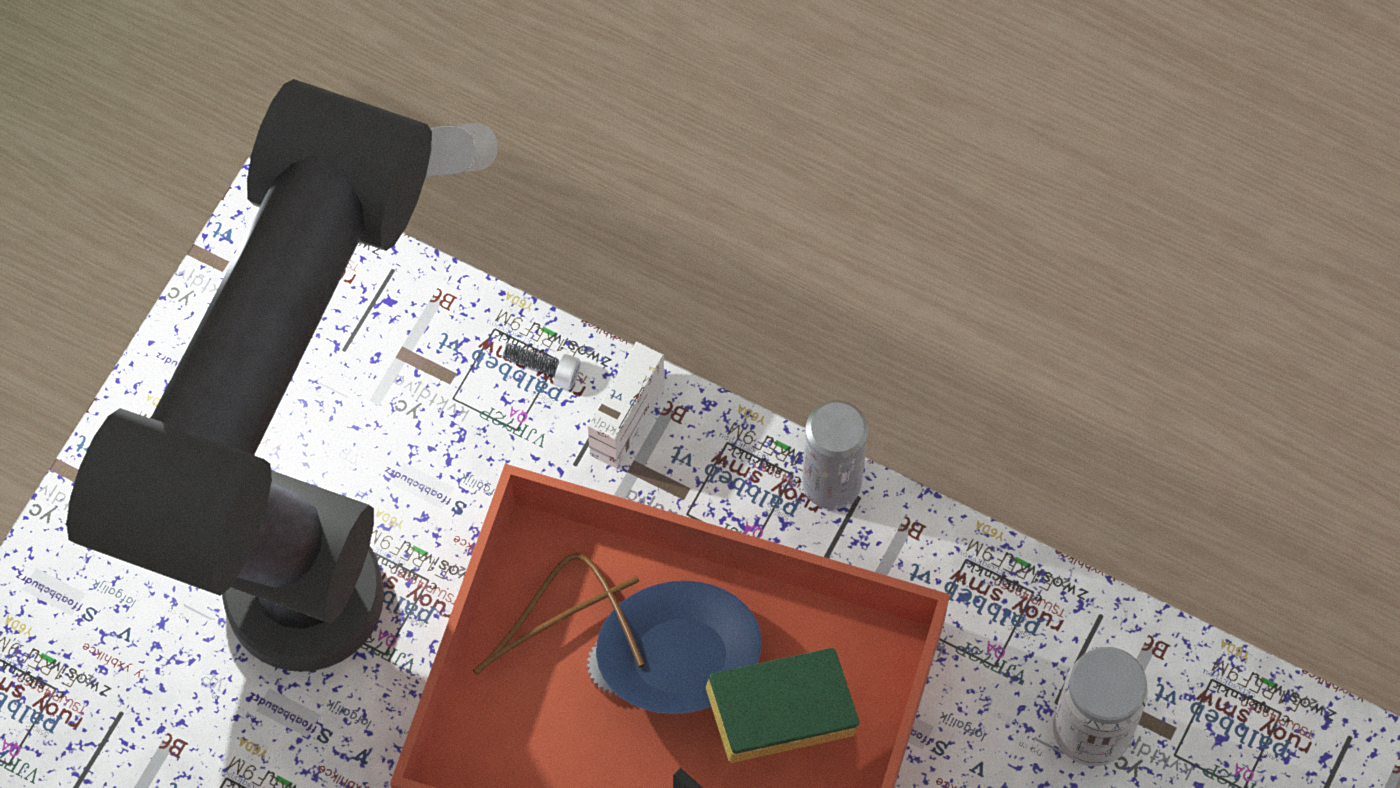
Can you tell if the can near [834, 454] is more than 2 m away from the camera? Write 1 for yes and 0 for no.
=> 1
Please report the distance between the lens and pixel [713, 590]. A rough figure will do.
=> Roughly 3.0 m
how much further is pixel [86, 73] than the sponge near [782, 705] from the cam
A rough figure will do.
=> Roughly 1.2 m
